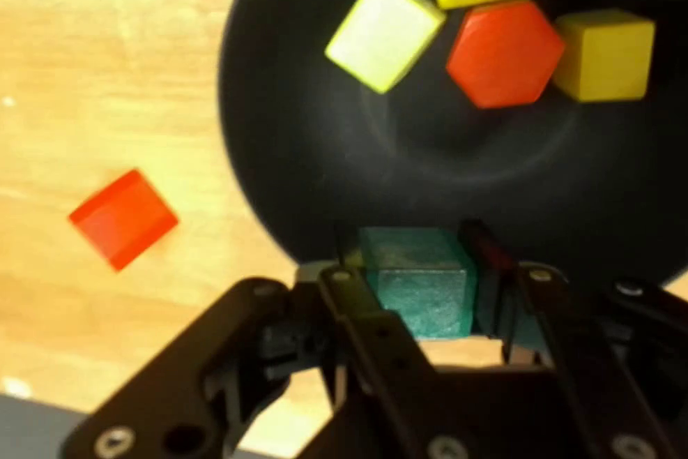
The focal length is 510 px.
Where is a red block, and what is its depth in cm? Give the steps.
Pixel: (509, 44)
Edge pixels: (459, 34), (551, 75)
Size in the image = sqrt((551 - 459)^2 + (75 - 34)^2) = 101 px
Actual size ≈ 3.6 cm
Depth = focal length * actual size / size in the image = 510 * 3.6 / 101 = 18.2 cm
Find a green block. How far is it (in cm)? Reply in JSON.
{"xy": [420, 268], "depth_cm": 14.5}
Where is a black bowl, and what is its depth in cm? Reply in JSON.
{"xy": [609, 185], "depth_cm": 19.9}
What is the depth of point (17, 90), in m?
0.281
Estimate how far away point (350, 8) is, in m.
0.202
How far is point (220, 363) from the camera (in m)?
0.094
